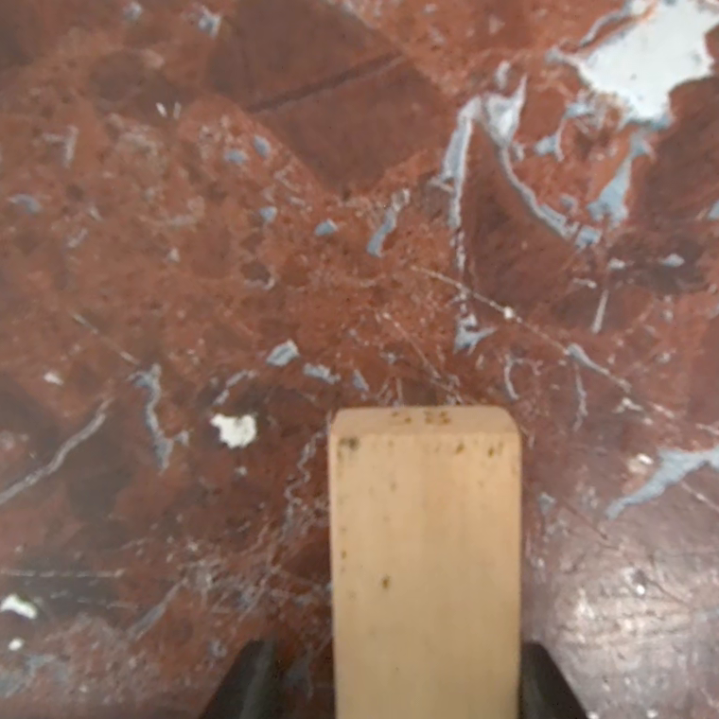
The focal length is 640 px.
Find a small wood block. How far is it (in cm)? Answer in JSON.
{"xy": [429, 463], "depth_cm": 7.7}
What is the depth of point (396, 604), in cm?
7.9
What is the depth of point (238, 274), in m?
0.092
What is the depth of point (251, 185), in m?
0.091
